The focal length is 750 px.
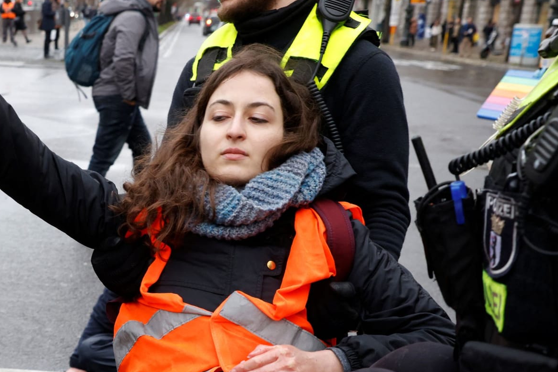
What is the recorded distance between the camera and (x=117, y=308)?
6.94 ft

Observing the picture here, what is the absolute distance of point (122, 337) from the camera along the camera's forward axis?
192cm

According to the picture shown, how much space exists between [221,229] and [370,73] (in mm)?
688

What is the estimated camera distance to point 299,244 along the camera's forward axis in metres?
1.89

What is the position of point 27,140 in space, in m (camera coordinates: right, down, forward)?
(-0.62, -0.11, 1.79)

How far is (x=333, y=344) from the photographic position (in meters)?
2.06

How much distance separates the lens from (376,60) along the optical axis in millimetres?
2258

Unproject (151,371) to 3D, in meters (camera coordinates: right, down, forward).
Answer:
(-0.31, 0.45, 1.81)

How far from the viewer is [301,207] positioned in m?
1.99

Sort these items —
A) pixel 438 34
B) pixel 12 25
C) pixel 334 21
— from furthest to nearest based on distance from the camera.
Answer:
1. pixel 438 34
2. pixel 12 25
3. pixel 334 21

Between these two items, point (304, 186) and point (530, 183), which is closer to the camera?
point (530, 183)

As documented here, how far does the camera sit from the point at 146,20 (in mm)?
6668

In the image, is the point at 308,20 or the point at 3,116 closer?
the point at 3,116

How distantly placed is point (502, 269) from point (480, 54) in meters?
37.6

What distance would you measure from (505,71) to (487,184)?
95.0 feet

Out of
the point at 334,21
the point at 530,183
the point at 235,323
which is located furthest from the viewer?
the point at 334,21

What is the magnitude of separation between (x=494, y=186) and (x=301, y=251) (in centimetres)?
66

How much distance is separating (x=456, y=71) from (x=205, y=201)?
26351mm

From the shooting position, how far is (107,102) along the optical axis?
6304 mm

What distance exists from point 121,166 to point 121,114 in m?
1.93

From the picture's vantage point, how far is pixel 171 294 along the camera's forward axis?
1.84 meters

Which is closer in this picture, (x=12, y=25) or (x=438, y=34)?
(x=12, y=25)

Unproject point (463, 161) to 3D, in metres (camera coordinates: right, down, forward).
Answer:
(0.35, -0.05, 1.45)
